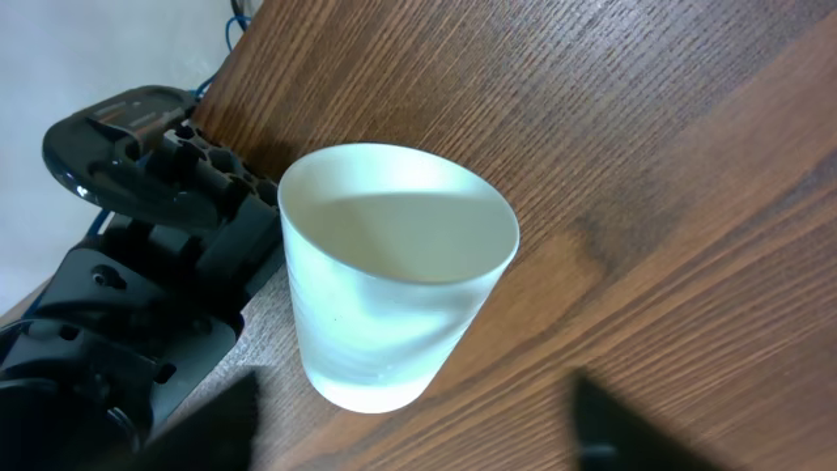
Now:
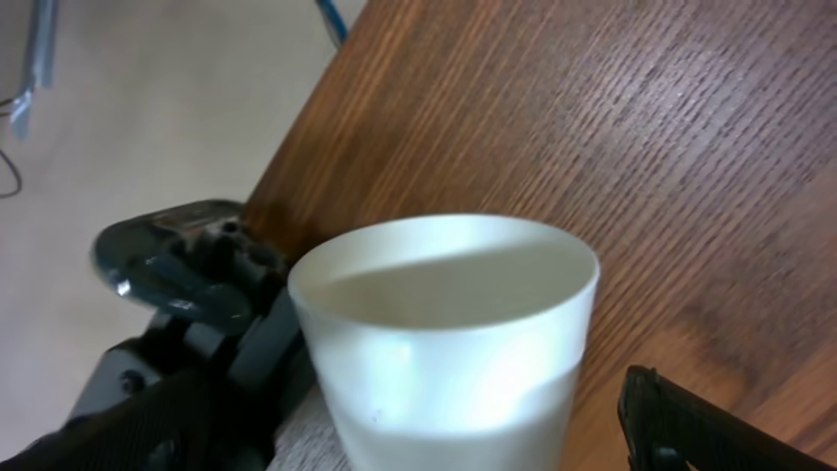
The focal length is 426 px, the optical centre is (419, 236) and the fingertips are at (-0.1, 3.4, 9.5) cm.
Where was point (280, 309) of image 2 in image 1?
[246, 212]
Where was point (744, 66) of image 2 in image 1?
[661, 28]
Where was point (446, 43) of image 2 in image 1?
out of view
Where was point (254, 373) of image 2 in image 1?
[222, 267]
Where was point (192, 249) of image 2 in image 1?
[144, 149]
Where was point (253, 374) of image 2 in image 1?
[220, 268]
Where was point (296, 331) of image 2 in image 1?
[262, 233]
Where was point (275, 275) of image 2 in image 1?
[239, 181]
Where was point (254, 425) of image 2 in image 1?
[225, 306]
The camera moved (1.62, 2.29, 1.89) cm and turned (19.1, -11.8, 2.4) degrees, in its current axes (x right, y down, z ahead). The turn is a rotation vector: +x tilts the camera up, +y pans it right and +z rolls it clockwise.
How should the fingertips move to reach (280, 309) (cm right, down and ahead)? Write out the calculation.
Same point in image 1: (246, 212)
Lens distortion: small
With the camera's turn undone = (246, 212) rotated by (-19.1, 11.8, -2.4) degrees = (340, 360)
Shift in x = 340 - 280 = 60 px
Pixels from centre = 340 - 419 = -79 px
Depth = (focal length * move right - pixels from centre * move ahead) / shift = (426 * 1.62 - (-79) * 1.89) / 60 = (690.12 - (-149.31)) / 60 = 839.43 / 60 = 14.0 cm
Right of the camera = (x - centre x) * depth / focal length = (280 - 419) * 14.0 / 426 = -4.6 cm
Down from the camera = (y - centre y) * depth / focal length = (309 - 236) * 14.0 / 426 = 2.4 cm
From the fingertips = (right, down, depth) - fingertips = (-4.6, 2.4, 14.0) - (-0.1, 3.4, 9.5) = (-4.5, -1.0, 4.5) cm
Is that point where the fingertips would close? no
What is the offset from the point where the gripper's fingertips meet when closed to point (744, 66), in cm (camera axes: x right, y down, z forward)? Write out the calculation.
Same point in image 1: (661, 28)
Lens distortion: small
With the camera's turn undone = (661, 28) rotated by (-19.1, 11.8, -2.4) degrees = (751, 156)
Shift in y = 156 - 66 = 90 px
Pixels from centre = 156 - 236 = -80 px
Depth = (focal length * move down - pixels from centre * move ahead) / shift = (426 * 2.29 - (-80) * 1.89) / 90 = (975.54 - (-151.2)) / 90 = 1126.74 / 90 = 12.5 cm
Right of the camera: about 9.7 cm
Down from the camera: about -5.1 cm
From the fingertips = (right, down, depth) - fingertips = (9.7, -5.1, 12.5) - (-0.1, 3.4, 9.5) = (9.8, -8.5, 3.0) cm
Is that point where the fingertips would close? no
